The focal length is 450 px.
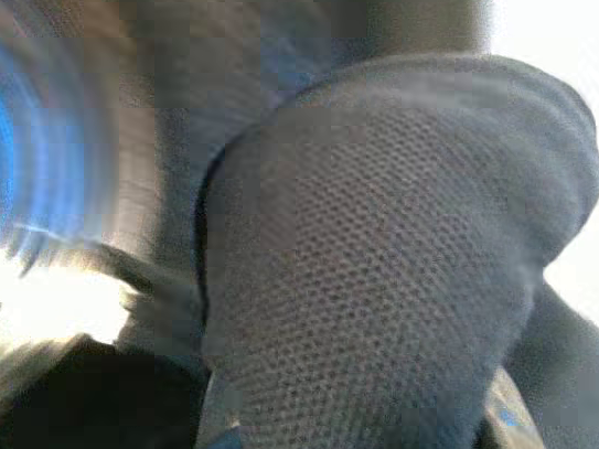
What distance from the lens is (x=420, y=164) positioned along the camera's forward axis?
0.054m

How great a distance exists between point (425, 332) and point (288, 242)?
0.020 meters

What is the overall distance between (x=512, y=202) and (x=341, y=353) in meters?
0.029

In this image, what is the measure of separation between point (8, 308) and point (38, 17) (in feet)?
0.997

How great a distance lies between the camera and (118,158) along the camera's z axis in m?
0.486

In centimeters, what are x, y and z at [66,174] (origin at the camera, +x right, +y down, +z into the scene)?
(-25.5, -5.4, 49.2)

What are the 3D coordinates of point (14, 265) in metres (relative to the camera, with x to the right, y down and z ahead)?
(-0.314, 0.045, 0.493)

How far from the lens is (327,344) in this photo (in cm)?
5.1

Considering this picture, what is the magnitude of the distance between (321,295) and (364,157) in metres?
0.017

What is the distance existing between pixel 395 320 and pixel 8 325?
0.551 m

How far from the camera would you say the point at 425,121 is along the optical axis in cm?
5.3

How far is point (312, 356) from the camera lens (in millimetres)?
52

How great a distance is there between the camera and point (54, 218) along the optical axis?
496 millimetres

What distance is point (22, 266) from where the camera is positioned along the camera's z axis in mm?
492

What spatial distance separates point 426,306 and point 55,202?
0.527 meters

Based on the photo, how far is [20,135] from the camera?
48.3cm

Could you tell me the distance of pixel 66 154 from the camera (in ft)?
1.596

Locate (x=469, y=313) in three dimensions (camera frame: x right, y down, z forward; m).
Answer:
(0.020, 0.011, 0.053)
